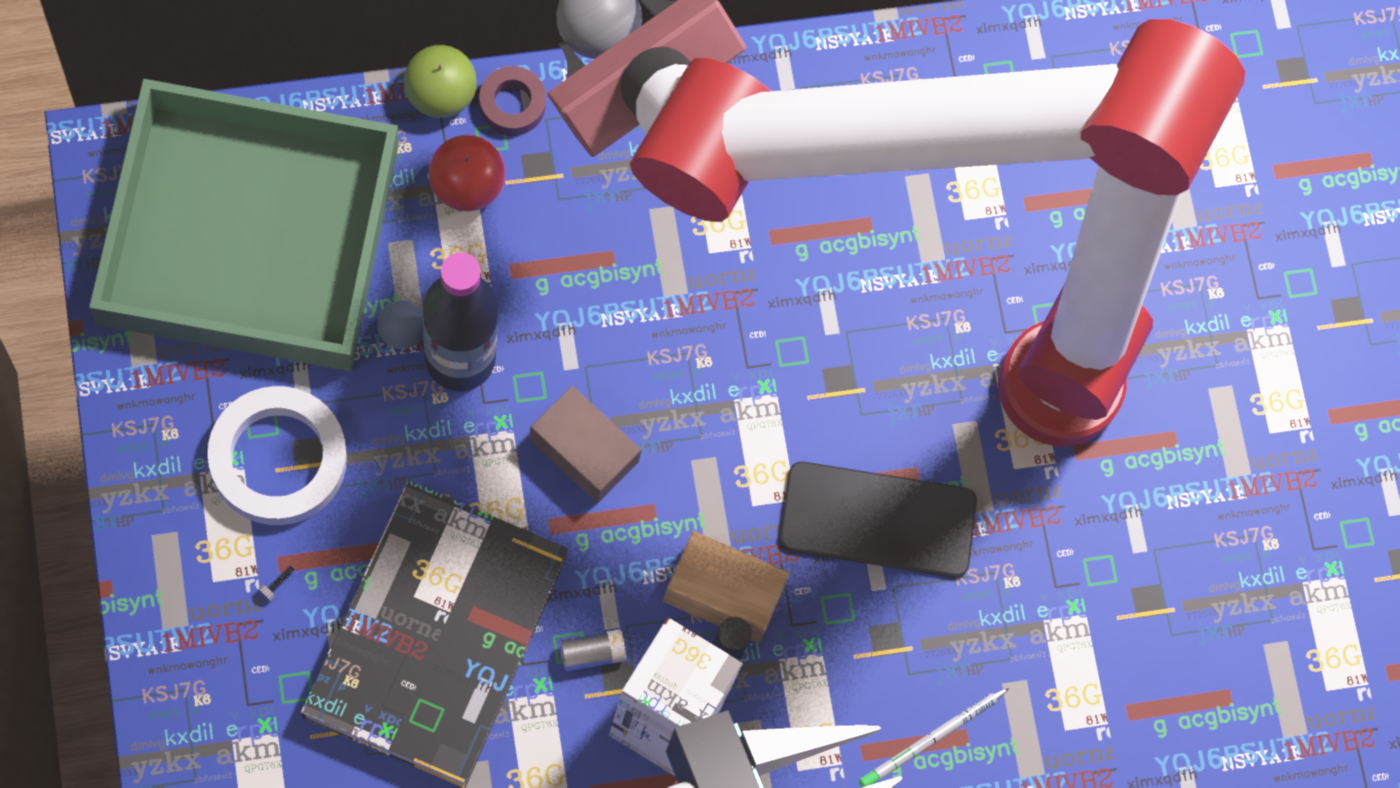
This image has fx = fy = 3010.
Operator: What is the depth separation between the pen near column 931, row 739 and point column 751, row 365, the farther of the two?
Robot: 38 cm
Operator: What's the camera's distance to the battery near column 592, row 650?
Robot: 245 cm
Operator: At what distance from the camera does the bolt near column 275, row 584 appear?
Robot: 246 cm
